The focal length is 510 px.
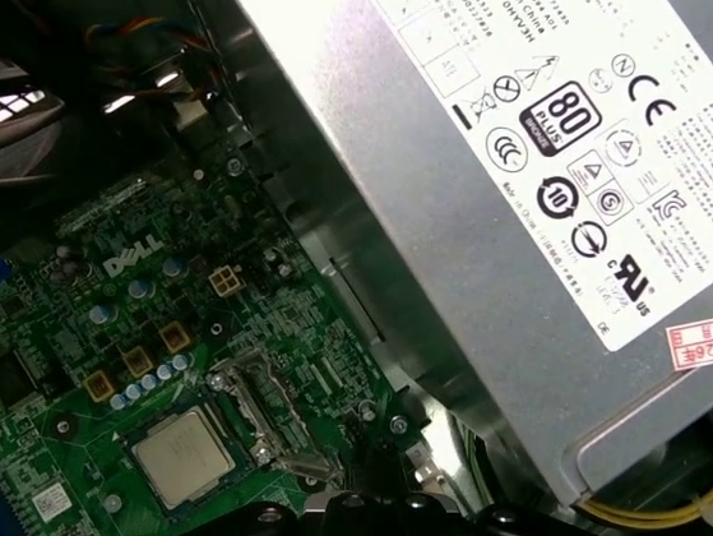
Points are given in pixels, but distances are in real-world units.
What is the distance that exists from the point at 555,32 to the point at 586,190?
27 millimetres

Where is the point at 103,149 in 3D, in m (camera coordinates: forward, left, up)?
(0.154, 0.079, 0.037)

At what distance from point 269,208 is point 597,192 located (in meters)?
0.159

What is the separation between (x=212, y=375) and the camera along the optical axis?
212 mm

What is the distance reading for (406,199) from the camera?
0.080m

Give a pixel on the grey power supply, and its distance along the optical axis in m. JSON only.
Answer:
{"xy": [510, 170], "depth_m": 0.081}

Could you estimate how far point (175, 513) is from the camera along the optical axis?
0.205 metres

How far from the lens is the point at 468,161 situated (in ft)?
0.265

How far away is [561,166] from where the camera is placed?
81mm

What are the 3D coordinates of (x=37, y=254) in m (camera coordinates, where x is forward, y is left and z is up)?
(0.209, 0.135, 0.006)

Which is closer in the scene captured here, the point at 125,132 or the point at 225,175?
the point at 125,132

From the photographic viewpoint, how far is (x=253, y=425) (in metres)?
0.211

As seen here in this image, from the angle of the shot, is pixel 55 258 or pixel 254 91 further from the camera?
pixel 55 258

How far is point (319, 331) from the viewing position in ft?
0.714

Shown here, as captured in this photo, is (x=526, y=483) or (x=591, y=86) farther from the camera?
(x=526, y=483)

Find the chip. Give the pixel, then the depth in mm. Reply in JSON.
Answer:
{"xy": [181, 454], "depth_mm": 205}

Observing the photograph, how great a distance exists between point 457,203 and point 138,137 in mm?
152

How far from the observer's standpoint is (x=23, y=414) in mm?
207

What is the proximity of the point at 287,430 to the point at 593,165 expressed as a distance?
171 mm
